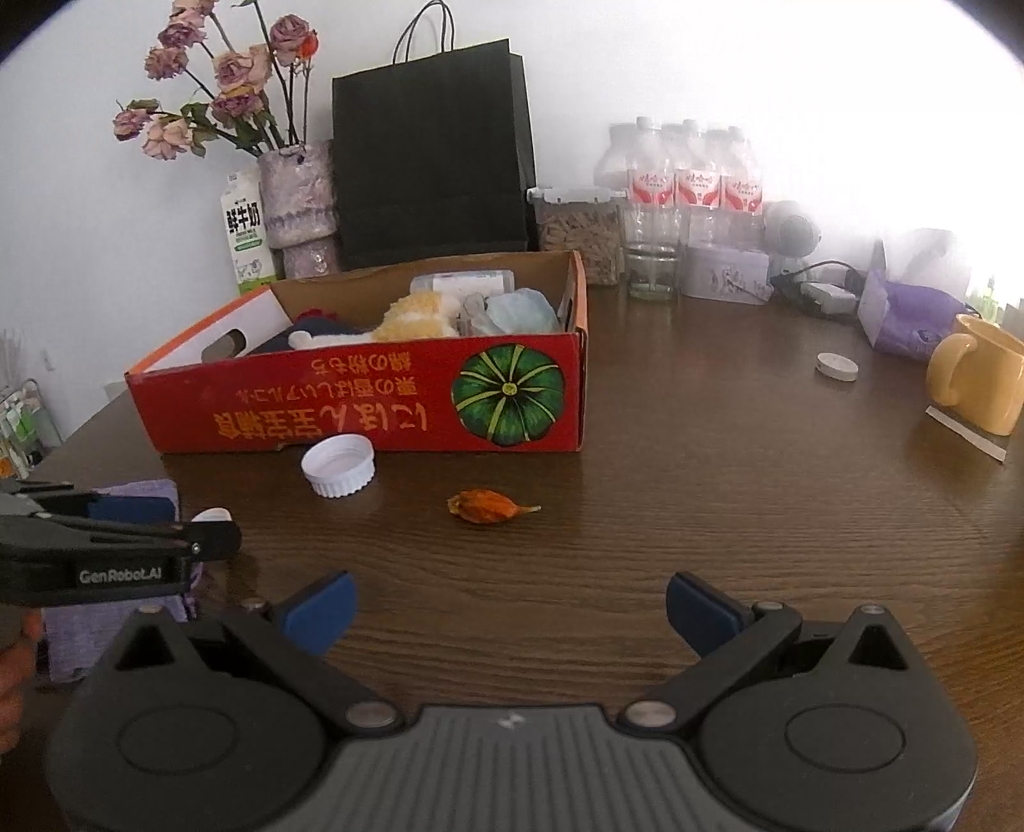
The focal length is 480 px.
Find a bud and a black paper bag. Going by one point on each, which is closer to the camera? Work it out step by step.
Bud: at (490, 506), depth ≈ 21.6 cm
Black paper bag: at (432, 154), depth ≈ 48.8 cm
Comparison: 21.6 < 48.8
Closer: bud
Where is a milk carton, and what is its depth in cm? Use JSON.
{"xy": [247, 234], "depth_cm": 58.7}
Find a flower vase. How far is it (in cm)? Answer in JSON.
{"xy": [298, 192], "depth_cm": 52.4}
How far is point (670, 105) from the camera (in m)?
0.480
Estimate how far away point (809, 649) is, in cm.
7.3
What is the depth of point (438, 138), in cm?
47.5
